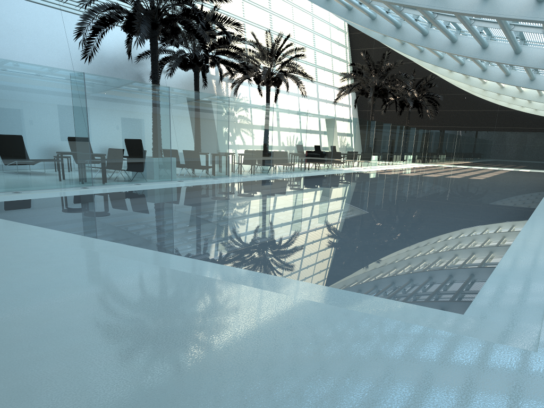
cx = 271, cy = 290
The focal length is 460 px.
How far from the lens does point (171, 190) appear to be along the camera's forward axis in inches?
467

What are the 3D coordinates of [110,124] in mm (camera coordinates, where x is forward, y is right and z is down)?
(11849, -4125, -4237)

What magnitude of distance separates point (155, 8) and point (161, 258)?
11906 millimetres

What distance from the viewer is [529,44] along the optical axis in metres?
13.6

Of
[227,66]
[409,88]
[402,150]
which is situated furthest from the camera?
[402,150]

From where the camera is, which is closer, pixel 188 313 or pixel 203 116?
pixel 188 313

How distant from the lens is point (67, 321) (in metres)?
3.24

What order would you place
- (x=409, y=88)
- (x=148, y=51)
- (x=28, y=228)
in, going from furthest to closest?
(x=409, y=88), (x=148, y=51), (x=28, y=228)

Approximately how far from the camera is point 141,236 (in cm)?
629

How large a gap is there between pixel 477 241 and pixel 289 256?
316 centimetres

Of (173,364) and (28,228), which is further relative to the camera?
(28,228)

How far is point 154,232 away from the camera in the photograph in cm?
657

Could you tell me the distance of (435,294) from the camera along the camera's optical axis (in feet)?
14.2

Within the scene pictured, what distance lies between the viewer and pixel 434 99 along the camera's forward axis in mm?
37803

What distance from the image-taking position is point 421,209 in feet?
33.5

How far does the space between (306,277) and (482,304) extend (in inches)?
64.6

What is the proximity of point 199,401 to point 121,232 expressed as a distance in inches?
188

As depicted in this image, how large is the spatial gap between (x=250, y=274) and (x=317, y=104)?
3341cm

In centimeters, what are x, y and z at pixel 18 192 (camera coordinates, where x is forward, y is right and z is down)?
(1011, -553, -214)

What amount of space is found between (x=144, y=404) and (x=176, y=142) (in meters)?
12.9

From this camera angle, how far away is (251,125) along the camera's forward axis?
1695 centimetres

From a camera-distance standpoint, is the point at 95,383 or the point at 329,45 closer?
the point at 95,383

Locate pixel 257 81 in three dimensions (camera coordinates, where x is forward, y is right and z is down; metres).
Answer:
(24.50, -0.77, -11.06)
